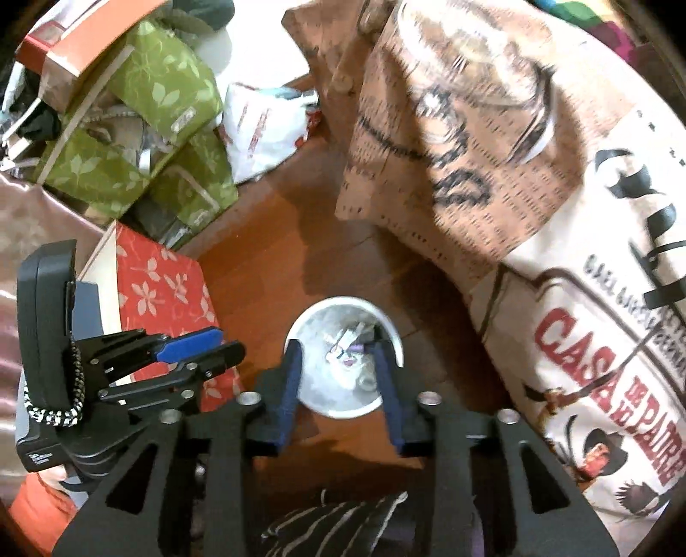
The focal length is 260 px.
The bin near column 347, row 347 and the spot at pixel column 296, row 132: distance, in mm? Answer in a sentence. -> The direct distance between the bin near column 347, row 347 and the spot at pixel column 296, row 132 works out to 640 millimeters.
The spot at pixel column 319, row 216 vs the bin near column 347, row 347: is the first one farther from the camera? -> Yes.
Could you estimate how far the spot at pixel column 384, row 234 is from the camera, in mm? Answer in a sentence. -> The depth of the spot at pixel column 384, row 234 is 613 millimeters.
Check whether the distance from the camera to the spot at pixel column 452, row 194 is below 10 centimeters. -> No.
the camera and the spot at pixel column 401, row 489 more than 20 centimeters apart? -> Yes.
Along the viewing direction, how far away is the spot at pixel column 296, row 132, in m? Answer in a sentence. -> The camera is separated from the spot at pixel column 296, row 132 by 0.713 meters.
